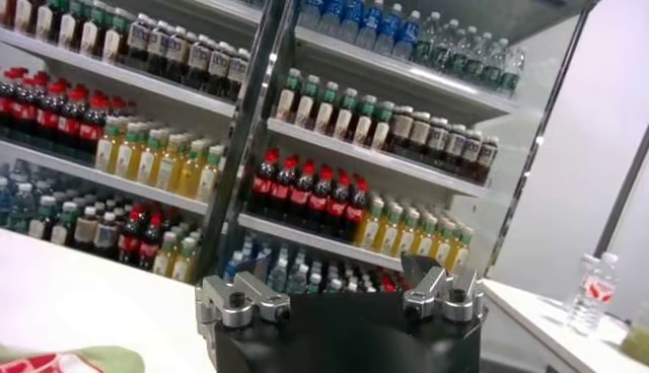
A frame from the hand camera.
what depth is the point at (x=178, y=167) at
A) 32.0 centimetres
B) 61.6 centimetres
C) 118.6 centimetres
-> C
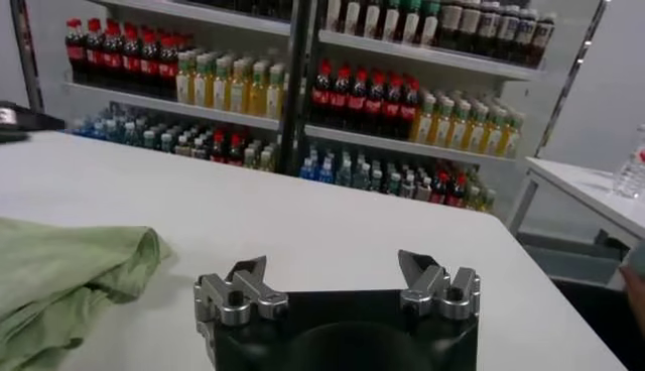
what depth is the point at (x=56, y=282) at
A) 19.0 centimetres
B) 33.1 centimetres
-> B
